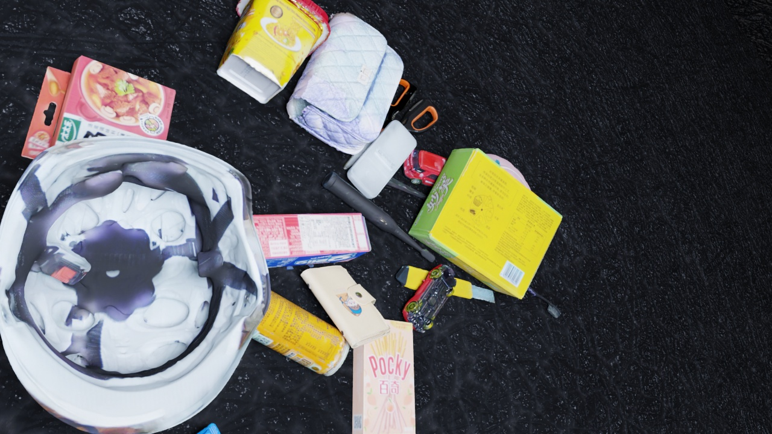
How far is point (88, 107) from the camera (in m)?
0.58
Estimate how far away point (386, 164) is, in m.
0.82
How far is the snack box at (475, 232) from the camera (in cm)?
87.3
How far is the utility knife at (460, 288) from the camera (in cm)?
85.7
